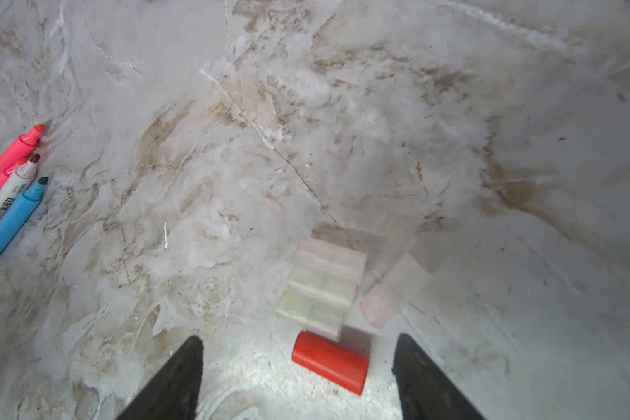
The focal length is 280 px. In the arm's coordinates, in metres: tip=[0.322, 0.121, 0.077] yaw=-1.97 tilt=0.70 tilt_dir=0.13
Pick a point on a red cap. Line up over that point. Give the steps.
Red cap: pixel (317, 354)
Spot straight below the gripper: (340, 310)
Gap right in the picture: about -0.012 m
Gap up in the picture: about -0.021 m
Picture right, in the arm's axes = (cos(yaw), sin(yaw)) = (cos(-1.97), sin(-1.97)) = (-0.389, -0.921)
Picture up, in the arm's axes = (-sin(yaw), cos(yaw)) = (0.921, -0.389)
Move = gap right * picture right + gap up * picture up = -0.012 * (-0.389, -0.921) + (-0.021) * (0.921, -0.389) = (-0.015, 0.019) m
Target = tip + move = (0.322, 0.121) + (-0.015, 0.019) = (0.307, 0.140) m
Distance to move = sqrt((-0.015)^2 + 0.019^2) = 0.024 m
Already lined up (within 0.02 m)? 0.024 >= 0.02, so no
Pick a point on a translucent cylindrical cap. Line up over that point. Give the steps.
Translucent cylindrical cap: pixel (319, 318)
Spot straight below the gripper: (340, 310)
Gap right in the picture: about -0.012 m
Gap up in the picture: about -0.006 m
Picture right, in the arm's axes = (cos(yaw), sin(yaw)) = (cos(-1.97), sin(-1.97)) = (-0.389, -0.921)
Picture up, in the arm's axes = (-sin(yaw), cos(yaw)) = (0.921, -0.389)
Move = gap right * picture right + gap up * picture up = -0.012 * (-0.389, -0.921) + (-0.006) * (0.921, -0.389) = (-0.001, 0.013) m
Target = tip + move = (0.322, 0.121) + (-0.001, 0.013) = (0.321, 0.134) m
Distance to move = sqrt((-0.001)^2 + 0.013^2) = 0.013 m
Already lined up (within 0.02 m)? 0.013 < 0.02, so yes
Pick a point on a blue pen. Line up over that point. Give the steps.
Blue pen: pixel (27, 202)
Spot straight below the gripper: (340, 310)
Gap right in the picture: about -0.297 m
Gap up in the picture: about 0.060 m
Picture right, in the arm's axes = (cos(yaw), sin(yaw)) = (cos(-1.97), sin(-1.97)) = (-0.389, -0.921)
Picture up, in the arm's axes = (-sin(yaw), cos(yaw)) = (0.921, -0.389)
Move = gap right * picture right + gap up * picture up = -0.297 * (-0.389, -0.921) + 0.060 * (0.921, -0.389) = (0.171, 0.250) m
Target = tip + move = (0.322, 0.121) + (0.171, 0.250) = (0.493, 0.371) m
Distance to move = sqrt(0.171^2 + 0.250^2) = 0.303 m
Already lined up (within 0.02 m)? 0.303 >= 0.02, so no
